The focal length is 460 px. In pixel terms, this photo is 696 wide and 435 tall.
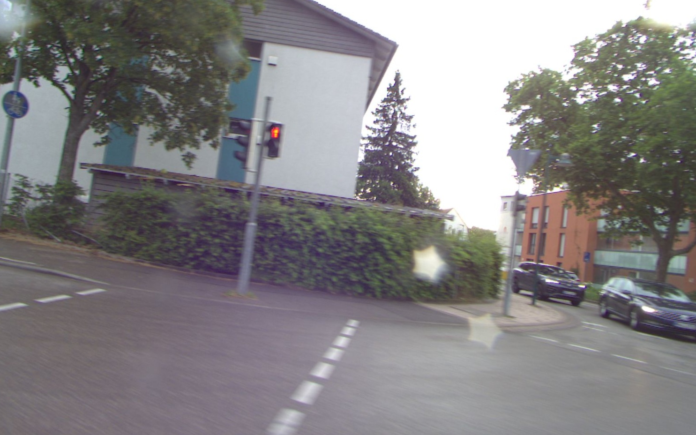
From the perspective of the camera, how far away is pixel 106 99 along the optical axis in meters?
11.6

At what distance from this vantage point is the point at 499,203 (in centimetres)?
7773

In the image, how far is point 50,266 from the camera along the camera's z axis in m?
7.35

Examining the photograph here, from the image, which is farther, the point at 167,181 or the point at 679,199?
the point at 679,199

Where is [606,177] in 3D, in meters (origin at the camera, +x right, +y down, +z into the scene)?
(12.81, -1.93, 23.54)

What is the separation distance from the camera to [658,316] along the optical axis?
42.8 feet

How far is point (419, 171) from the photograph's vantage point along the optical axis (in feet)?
133

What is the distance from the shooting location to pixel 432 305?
11213mm

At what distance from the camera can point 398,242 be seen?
431 inches

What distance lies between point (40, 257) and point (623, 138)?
23.6 m

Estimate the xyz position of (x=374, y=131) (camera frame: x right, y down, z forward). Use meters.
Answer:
(2.24, -7.15, 40.06)

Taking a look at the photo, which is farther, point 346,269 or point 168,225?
point 346,269

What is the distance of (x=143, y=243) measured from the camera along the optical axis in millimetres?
9554

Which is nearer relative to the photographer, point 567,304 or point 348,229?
point 348,229

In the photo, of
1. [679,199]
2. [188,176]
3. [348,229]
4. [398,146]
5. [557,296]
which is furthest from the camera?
[398,146]

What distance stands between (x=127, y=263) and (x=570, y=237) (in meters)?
45.2

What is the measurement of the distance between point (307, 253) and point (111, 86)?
644cm

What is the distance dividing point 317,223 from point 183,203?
293 cm

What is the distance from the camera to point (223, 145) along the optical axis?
646 inches

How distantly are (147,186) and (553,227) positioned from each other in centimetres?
4603

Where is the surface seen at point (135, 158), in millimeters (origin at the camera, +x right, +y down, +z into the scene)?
(-7606, -2018, 16162)

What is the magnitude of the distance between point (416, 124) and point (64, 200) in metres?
33.4

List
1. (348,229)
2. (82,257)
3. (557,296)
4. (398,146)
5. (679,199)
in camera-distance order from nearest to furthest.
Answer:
(82,257) < (348,229) < (557,296) < (679,199) < (398,146)
